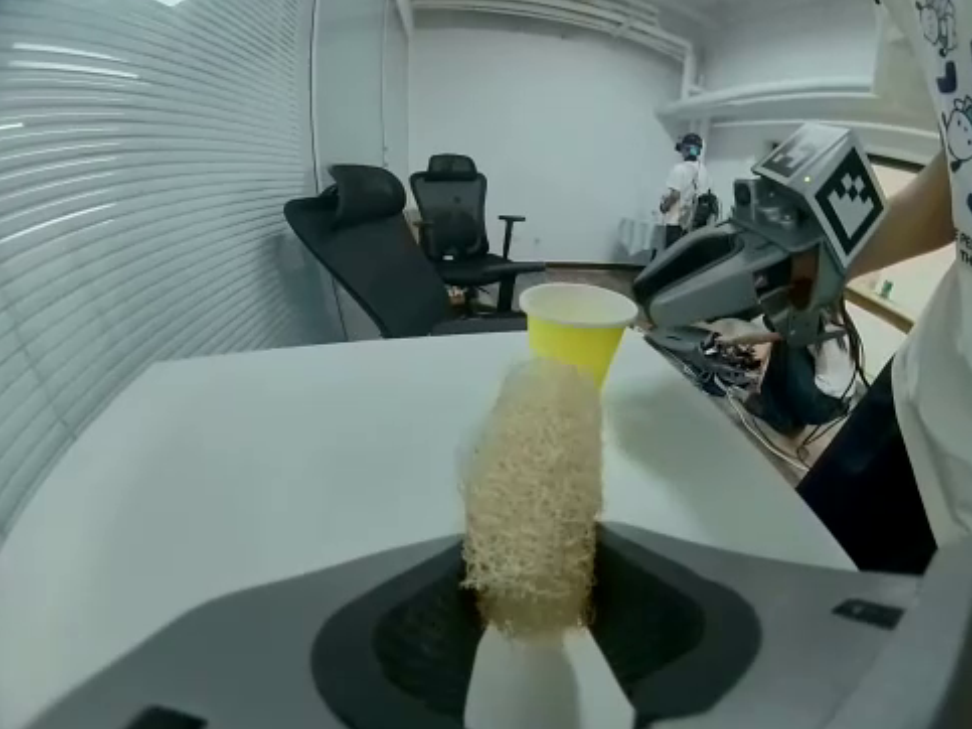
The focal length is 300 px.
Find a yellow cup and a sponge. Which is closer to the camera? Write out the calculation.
Yellow cup: pixel (558, 321), depth ≈ 17.1 cm
Sponge: pixel (536, 593), depth ≈ 7.1 cm
Comparison: 7.1 < 17.1
Closer to the camera: sponge
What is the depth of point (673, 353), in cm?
180.7
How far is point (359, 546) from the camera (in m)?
0.12
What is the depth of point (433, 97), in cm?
223.8
